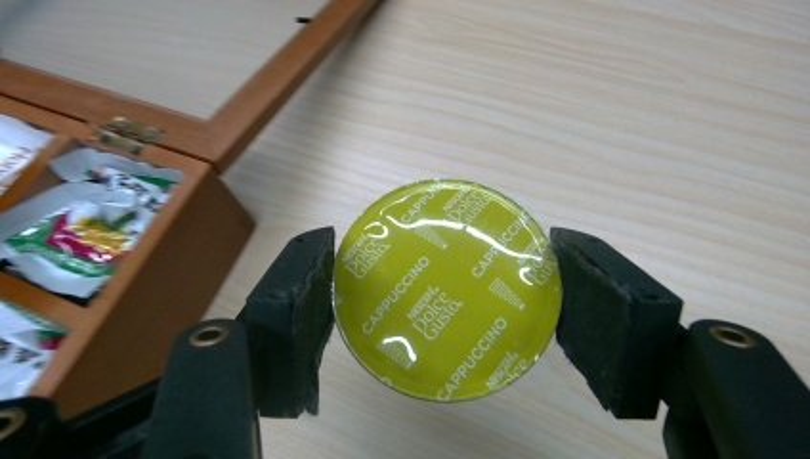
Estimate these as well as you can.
- Any idea how wide the yellow-green foil lid is?
Options: 26 mm | 78 mm | 45 mm
- 45 mm
- Checking: how far is the yellow-green foil lid from my camera right now?
Options: 25 mm | 45 mm | 80 mm
- 80 mm
